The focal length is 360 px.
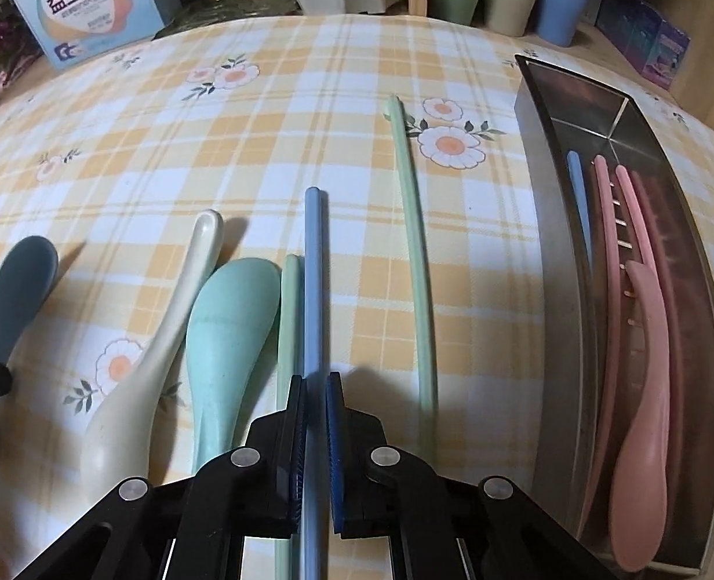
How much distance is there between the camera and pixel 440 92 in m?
0.216

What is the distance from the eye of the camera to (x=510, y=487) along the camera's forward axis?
0.212 feet

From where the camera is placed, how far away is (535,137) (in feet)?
0.532

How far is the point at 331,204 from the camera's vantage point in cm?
17.0

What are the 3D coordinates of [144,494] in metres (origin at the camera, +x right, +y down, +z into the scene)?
(-0.044, 0.043, 0.057)

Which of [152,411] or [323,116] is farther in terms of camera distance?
[323,116]

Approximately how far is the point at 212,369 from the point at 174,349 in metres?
0.029

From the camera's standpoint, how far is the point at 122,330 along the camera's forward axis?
0.464 ft

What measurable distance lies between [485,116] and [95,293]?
0.254m

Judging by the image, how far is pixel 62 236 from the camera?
169 mm

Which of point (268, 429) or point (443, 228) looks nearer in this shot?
point (268, 429)

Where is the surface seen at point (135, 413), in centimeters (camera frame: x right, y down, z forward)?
(-8.3, 4.7, 11.2)

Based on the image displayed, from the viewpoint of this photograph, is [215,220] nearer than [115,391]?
No

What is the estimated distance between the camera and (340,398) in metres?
0.101

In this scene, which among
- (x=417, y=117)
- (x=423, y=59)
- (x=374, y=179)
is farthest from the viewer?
(x=423, y=59)

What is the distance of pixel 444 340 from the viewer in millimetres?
140

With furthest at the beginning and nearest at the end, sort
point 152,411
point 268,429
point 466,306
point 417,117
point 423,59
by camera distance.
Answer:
point 423,59, point 417,117, point 466,306, point 152,411, point 268,429

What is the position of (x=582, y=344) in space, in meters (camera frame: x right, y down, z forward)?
(0.072, 0.016, 0.097)

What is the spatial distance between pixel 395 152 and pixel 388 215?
1.79 inches

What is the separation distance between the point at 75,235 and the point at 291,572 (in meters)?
0.216

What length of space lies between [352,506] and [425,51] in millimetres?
308

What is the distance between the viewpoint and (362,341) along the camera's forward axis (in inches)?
5.52

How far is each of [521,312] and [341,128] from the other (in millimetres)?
140
